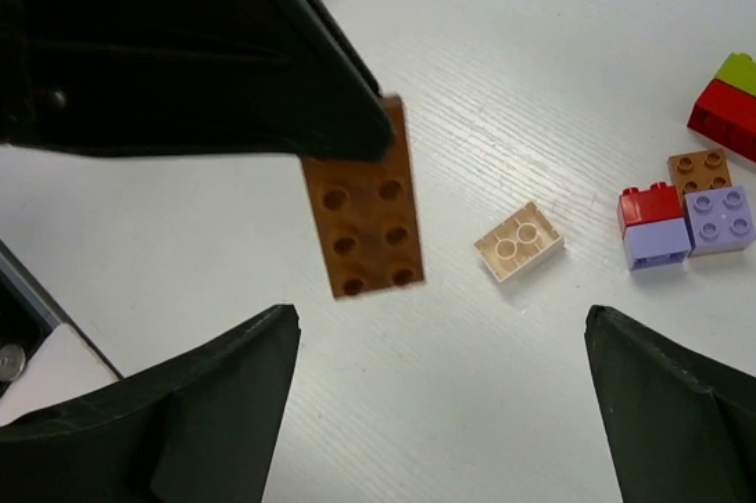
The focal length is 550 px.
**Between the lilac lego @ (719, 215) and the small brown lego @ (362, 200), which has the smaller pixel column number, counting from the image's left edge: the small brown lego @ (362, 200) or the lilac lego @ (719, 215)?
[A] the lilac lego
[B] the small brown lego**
[B] the small brown lego

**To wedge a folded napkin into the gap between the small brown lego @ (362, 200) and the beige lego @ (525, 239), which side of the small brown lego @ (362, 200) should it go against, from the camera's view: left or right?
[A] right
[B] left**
[A] right

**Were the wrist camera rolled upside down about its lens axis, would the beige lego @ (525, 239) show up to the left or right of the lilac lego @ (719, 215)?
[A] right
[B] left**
[A] right

